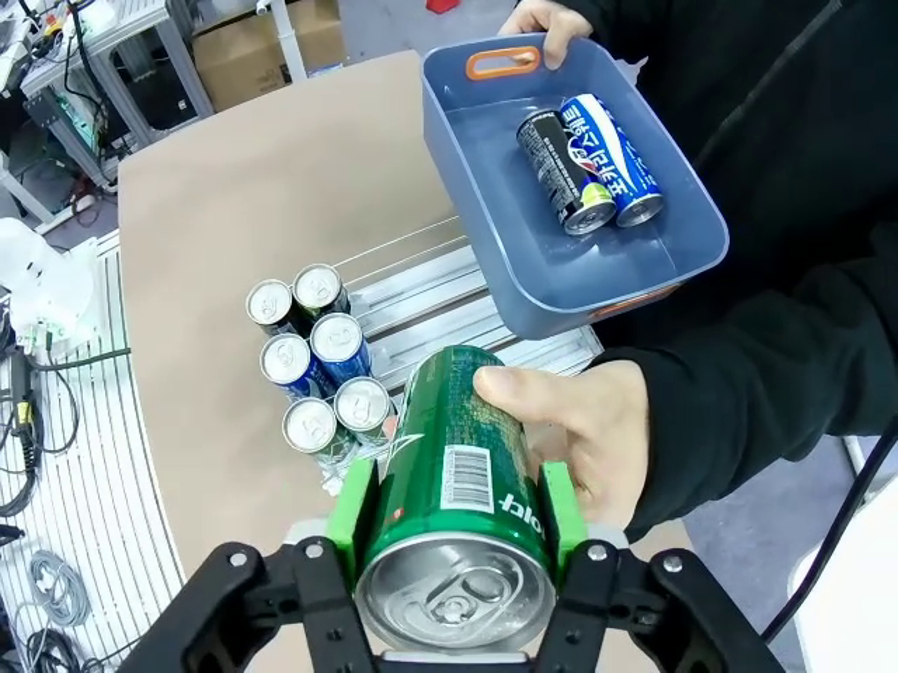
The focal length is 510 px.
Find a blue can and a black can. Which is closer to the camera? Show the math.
Blue can: pixel (338, 340), depth: about 48.5 cm
Black can: pixel (584, 206), depth: about 40.1 cm
Depths: 40.1 < 48.5
Closer: black can
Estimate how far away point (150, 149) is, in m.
0.76
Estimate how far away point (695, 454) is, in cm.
25.0
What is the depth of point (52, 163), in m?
1.73
